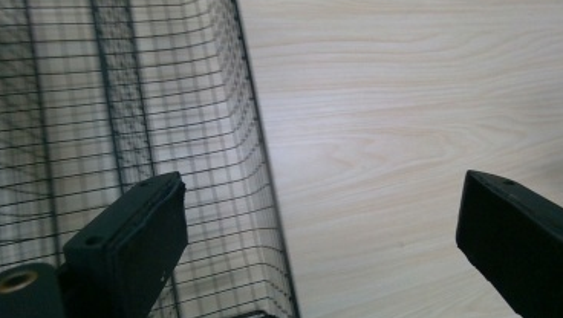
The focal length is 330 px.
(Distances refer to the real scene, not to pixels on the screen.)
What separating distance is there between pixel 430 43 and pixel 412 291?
27.5cm

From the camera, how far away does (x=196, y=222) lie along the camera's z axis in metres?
0.284

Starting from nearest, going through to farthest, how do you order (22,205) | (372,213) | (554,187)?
1. (22,205)
2. (372,213)
3. (554,187)

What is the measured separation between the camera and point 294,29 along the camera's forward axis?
0.342 meters

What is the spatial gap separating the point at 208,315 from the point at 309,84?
0.231 m

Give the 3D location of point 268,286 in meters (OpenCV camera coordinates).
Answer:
(-0.011, 0.111, 0.287)

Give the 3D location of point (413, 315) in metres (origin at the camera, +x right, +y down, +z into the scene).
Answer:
(0.129, 0.152, 0.314)

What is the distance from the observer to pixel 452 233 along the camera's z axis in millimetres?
342

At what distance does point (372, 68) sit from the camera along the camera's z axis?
0.356 metres

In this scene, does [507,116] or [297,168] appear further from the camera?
[507,116]

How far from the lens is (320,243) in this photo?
0.305m

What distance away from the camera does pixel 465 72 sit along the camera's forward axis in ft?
1.273

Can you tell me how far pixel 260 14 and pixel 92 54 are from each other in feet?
0.521

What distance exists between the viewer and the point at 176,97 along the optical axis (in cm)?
30.0

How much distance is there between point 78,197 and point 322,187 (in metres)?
0.206

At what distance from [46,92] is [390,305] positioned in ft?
1.168

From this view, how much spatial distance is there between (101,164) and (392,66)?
0.302m

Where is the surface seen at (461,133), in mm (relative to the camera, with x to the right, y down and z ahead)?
(203, -29, 369)

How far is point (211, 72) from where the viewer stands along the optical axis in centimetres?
31.2

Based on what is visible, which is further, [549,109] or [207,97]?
[549,109]

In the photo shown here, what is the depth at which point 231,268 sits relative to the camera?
283 millimetres

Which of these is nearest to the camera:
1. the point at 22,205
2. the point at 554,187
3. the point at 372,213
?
the point at 22,205

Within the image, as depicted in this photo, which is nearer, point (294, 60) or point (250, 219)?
point (250, 219)
